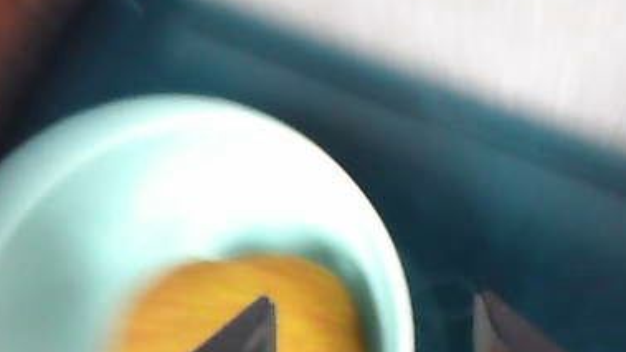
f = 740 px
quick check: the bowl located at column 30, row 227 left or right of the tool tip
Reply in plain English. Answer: Should be left.
